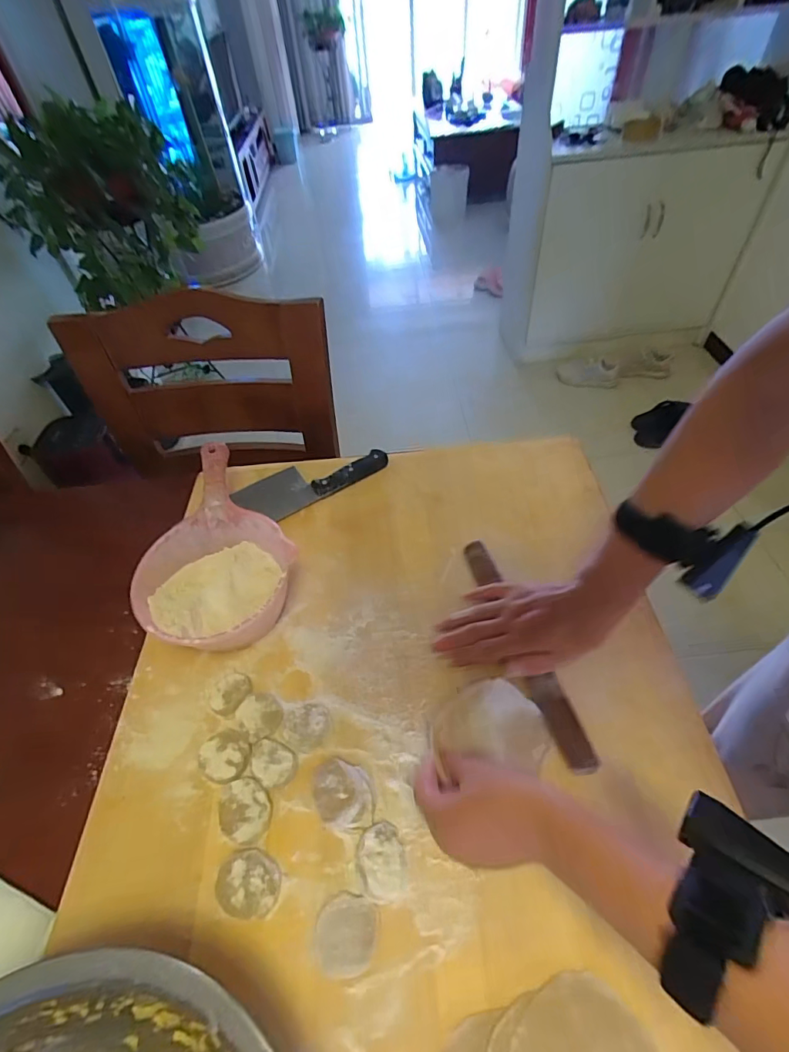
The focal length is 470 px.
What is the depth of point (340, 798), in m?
0.384
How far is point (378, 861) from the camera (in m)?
0.360
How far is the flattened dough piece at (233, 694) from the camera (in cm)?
46.6
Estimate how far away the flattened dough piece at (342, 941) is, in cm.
34.6
